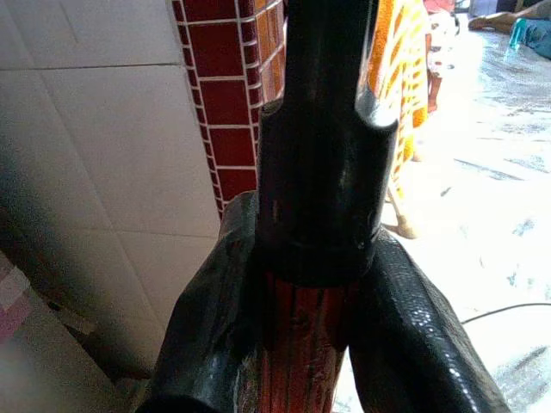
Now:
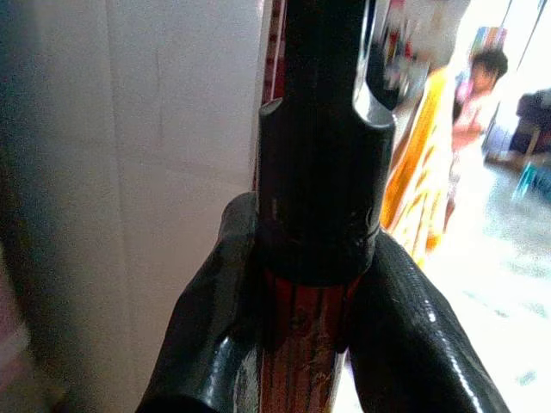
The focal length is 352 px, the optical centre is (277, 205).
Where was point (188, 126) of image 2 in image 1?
[99, 17]
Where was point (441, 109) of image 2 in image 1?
out of view
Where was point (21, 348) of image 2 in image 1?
[23, 287]
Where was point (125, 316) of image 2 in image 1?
[117, 243]
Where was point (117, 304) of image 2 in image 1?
[105, 233]
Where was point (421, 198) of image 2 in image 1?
[399, 70]
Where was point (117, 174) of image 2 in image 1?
[51, 96]
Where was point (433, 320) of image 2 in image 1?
on the gripper
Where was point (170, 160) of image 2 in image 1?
[97, 64]
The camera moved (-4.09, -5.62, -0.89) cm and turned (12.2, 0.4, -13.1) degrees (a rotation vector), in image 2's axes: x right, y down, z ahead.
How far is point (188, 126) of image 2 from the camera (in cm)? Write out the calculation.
Match in image 1: (99, 17)
Lens distortion: small
With the camera's turn undone = (99, 17) rotated by (-12.2, -0.4, 13.1) degrees = (148, 72)
Parallax in y = 72 − 126 = -54 px
Pixels from centre = 72 − 205 = -133 px
Depth = (focal length × move down − pixels from centre × move ahead) ÷ parallax = (352 × (-5.62) − (-133) × (-0.89)) ÷ (-54) = (-1978.24 − 118.37) ÷ (-54) = -2096.61 ÷ (-54) = 38.8 cm
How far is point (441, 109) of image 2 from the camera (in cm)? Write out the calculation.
Match in image 1: out of view, so can't triangulate
Depth by eye ≈ 98.6 cm
